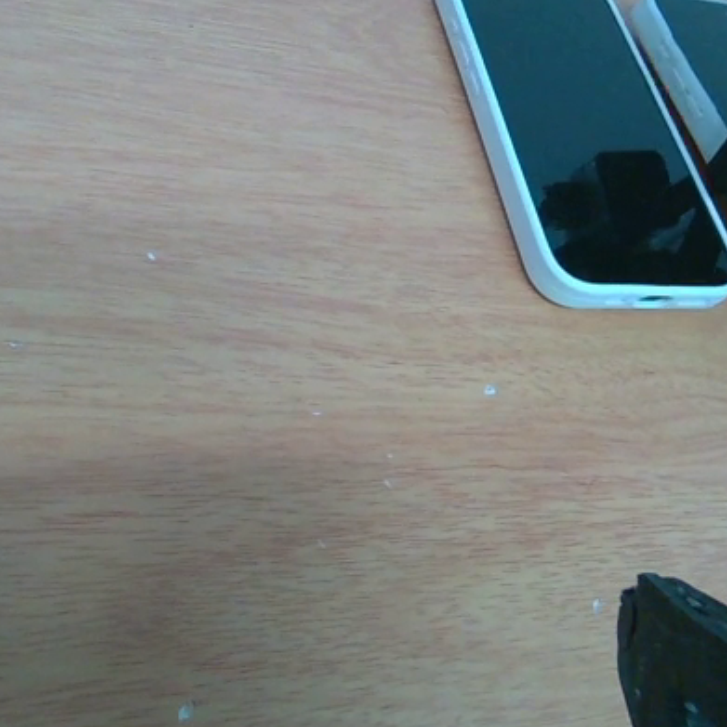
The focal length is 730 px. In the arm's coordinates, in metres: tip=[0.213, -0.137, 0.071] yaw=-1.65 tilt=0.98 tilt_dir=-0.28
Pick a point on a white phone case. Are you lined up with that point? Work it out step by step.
White phone case: at (556, 285)
Where the gripper would land if it went straight down: (192, 671)
Gap right in the image ≈ 0.100 m
Gap up in the image ≈ 0.109 m
Image right, in the arm's axes = (cos(yaw), sin(yaw)) = (cos(-1.65), sin(-1.65)) = (-0.079, -0.997)
Image up, in the arm's axes = (-sin(yaw), cos(yaw)) = (0.997, -0.079)
Move = gap right * image right + gap up * image up = 0.100 * (-0.079, -0.997) + 0.109 * (0.997, -0.079) = (0.101, -0.108) m
Goal = tip + move = (0.213, -0.137) + (0.101, -0.108) = (0.314, -0.245) m
Distance to move = sqrt(0.101^2 + (-0.108)^2) = 0.148 m
Lined up (within 0.02 m)? 0.148 >= 0.02, so no
